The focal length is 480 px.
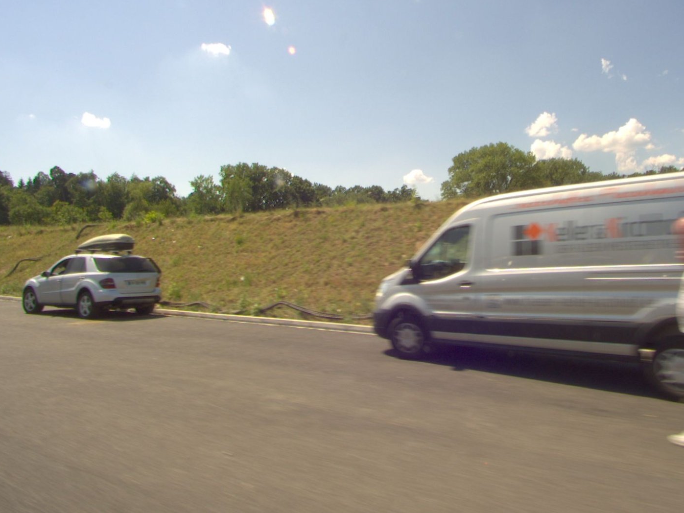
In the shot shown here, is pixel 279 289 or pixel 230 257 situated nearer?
pixel 279 289

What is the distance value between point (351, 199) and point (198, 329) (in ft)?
29.6

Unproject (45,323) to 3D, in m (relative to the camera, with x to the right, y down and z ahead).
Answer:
(-7.31, 1.59, 12.68)

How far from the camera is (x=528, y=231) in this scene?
611cm

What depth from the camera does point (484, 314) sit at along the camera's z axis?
6.50 metres

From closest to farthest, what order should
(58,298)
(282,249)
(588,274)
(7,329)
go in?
(588,274) < (7,329) < (58,298) < (282,249)

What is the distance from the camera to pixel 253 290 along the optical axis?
15.7m

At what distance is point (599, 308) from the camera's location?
17.9 feet

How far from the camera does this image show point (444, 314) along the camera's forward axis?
696 cm

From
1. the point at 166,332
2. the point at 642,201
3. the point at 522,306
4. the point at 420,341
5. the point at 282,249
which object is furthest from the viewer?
the point at 282,249

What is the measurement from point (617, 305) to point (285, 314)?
940 centimetres

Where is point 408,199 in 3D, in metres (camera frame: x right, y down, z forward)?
(2.35, -1.93, 16.75)

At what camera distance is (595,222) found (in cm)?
555

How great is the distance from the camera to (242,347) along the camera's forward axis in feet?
28.8

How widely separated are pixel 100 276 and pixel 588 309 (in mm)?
12373

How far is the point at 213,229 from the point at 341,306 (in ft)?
35.5

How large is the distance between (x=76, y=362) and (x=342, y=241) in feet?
32.1

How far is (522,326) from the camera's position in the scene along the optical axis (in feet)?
20.1

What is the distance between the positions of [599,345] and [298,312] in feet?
28.5

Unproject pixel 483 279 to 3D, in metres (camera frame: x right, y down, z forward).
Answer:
(1.99, 0.30, 6.55)

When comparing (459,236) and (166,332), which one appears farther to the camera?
(166,332)

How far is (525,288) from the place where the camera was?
608 centimetres

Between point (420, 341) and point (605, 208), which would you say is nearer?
point (605, 208)
